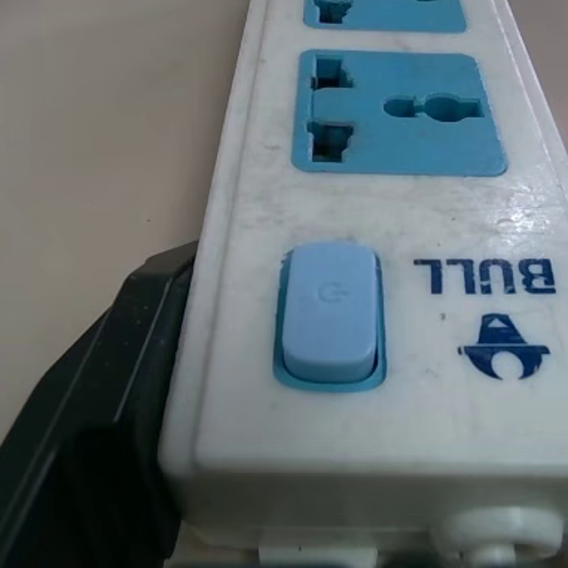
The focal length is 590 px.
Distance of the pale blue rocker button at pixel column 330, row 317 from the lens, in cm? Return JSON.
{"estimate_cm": 6.8}

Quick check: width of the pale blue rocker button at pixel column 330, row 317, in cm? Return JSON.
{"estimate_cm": 1.1}

